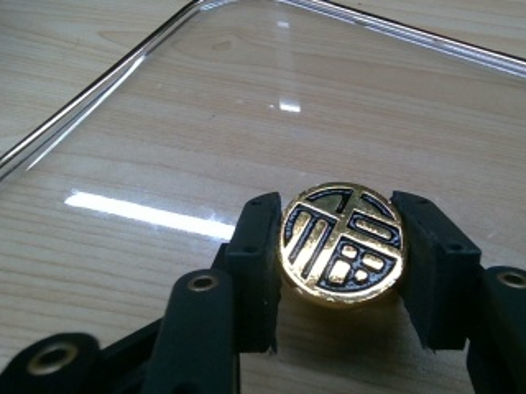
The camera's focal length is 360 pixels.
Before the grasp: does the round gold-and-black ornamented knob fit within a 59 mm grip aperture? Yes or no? yes
